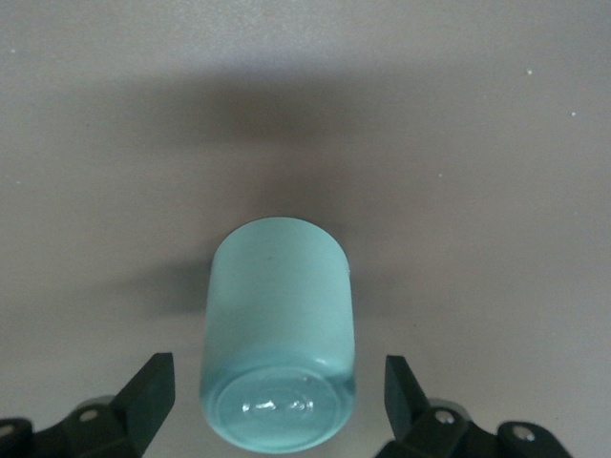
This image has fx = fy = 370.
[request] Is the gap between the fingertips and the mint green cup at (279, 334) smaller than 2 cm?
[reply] no
